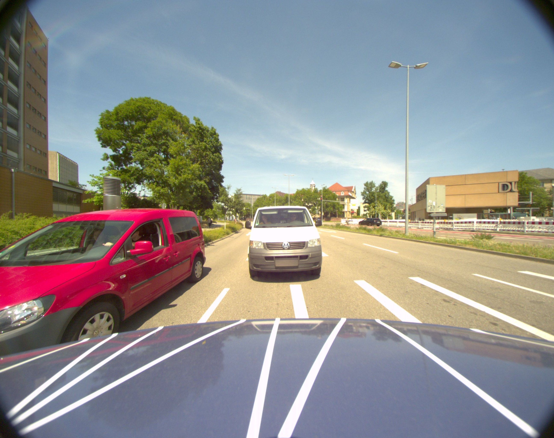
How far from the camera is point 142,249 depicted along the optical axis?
11.2ft

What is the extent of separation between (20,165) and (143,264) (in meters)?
51.7

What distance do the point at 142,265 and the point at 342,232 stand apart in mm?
19977

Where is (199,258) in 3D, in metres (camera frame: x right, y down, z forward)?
(-2.00, 0.96, 4.93)

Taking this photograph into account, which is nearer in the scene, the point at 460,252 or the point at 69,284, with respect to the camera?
the point at 69,284

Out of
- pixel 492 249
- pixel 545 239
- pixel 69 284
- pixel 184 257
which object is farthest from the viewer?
pixel 545 239

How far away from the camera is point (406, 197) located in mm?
13647

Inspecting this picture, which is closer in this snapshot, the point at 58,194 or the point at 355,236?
the point at 355,236

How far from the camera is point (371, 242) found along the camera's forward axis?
40.6ft

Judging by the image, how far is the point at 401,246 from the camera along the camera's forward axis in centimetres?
1064

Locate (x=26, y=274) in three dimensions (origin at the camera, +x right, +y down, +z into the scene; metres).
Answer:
(-3.07, 0.65, 2.37)

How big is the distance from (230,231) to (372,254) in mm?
14960

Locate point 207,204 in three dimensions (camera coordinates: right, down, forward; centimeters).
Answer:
(-1242, -284, 3431)

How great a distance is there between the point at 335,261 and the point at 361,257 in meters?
1.40

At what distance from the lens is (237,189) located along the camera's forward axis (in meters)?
33.3

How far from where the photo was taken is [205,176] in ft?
101

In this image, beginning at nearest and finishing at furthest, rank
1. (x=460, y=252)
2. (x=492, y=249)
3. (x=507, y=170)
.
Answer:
(x=492, y=249) < (x=460, y=252) < (x=507, y=170)

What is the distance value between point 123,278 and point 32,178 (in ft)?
73.9

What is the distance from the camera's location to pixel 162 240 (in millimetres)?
3619

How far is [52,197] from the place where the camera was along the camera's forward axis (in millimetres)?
18115

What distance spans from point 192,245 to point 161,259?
1.22m

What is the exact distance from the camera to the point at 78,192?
883 inches

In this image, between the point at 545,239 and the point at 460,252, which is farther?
the point at 545,239
